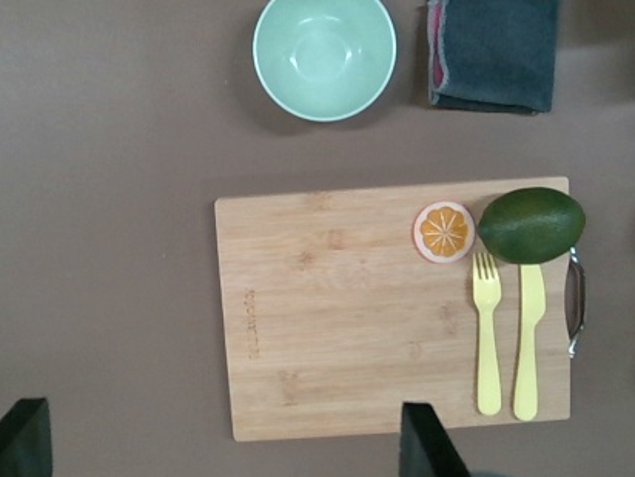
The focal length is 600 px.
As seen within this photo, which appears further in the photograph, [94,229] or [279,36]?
[94,229]

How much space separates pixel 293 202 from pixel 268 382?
0.175 metres

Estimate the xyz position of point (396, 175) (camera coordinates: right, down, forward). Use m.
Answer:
(0.074, -0.060, 0.569)

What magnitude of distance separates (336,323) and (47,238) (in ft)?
0.951

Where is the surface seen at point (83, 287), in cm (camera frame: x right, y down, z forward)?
(-22.7, 4.8, 56.7)

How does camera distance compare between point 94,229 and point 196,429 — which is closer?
point 94,229

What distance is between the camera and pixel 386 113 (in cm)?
55.9

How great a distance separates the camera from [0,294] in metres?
0.562

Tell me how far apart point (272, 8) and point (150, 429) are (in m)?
0.418

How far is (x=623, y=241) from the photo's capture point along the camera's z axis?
0.596 metres

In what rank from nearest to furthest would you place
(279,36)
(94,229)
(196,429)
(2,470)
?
(2,470) < (279,36) < (94,229) < (196,429)

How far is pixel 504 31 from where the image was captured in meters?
0.537

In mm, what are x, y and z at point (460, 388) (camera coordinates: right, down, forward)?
(136, 144, 598)

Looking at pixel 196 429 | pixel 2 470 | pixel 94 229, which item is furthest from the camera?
pixel 196 429

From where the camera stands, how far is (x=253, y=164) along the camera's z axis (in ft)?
1.832

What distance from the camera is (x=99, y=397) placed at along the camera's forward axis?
58.6 centimetres

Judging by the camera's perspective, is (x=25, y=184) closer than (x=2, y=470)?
No

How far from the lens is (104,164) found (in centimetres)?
54.8

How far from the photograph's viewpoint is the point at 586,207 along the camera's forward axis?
0.587 metres

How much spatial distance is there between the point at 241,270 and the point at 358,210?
0.404ft

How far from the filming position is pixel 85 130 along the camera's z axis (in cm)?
54.2

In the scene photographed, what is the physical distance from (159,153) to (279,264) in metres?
0.154

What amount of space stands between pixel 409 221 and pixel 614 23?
0.865ft
